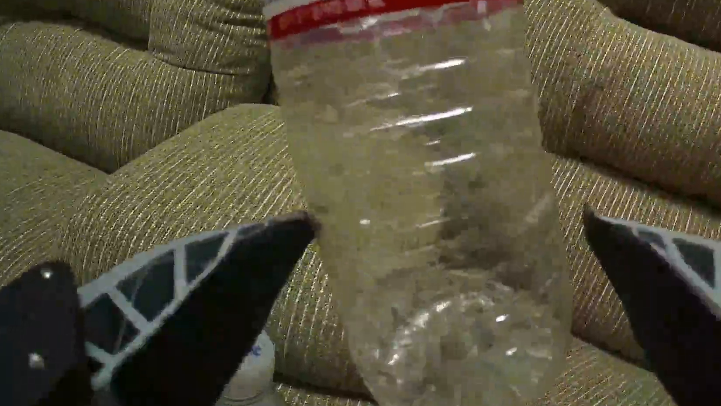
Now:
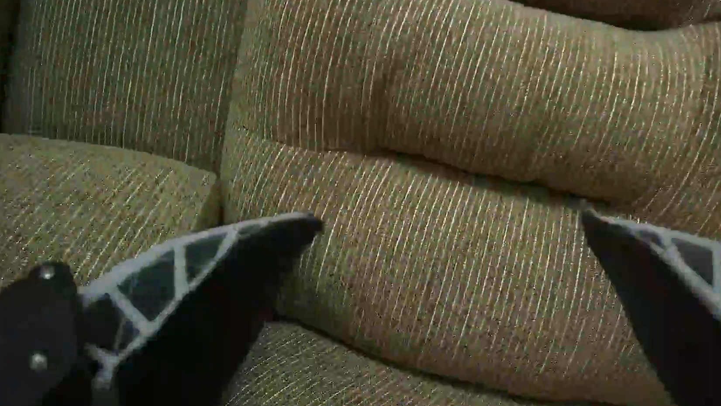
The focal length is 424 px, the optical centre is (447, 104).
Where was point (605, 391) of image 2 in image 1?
out of view
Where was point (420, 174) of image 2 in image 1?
[603, 176]
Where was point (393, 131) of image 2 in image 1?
[586, 139]
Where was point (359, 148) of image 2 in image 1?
[556, 150]
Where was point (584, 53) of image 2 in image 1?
out of view
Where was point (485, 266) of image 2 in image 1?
hidden
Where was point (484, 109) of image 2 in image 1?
[666, 129]
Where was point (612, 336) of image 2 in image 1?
out of view
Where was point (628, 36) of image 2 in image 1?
out of view
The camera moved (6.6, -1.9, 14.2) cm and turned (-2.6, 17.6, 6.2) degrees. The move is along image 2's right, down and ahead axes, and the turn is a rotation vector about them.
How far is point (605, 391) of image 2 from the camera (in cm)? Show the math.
In image 1: out of view, so can't triangulate
Depth by eye: about 39.8 cm
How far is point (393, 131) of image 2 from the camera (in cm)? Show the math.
In image 1: (586, 139)
Lens distortion: small
Without the rotation = (586, 139) rotated by (2.6, -17.6, -6.2) degrees = (453, 111)
Parallax in x = 453 - 393 = 60 px
Pixels from centre = 453 - 447 = 6 px
Depth = (focal length * move right - pixels from centre * move ahead) / parallax = (424 * 6.6 - 6 * 14.2) / 60 = (2798.4 - 85.2) / 60 = 2713.2 / 60 = 45.2 cm
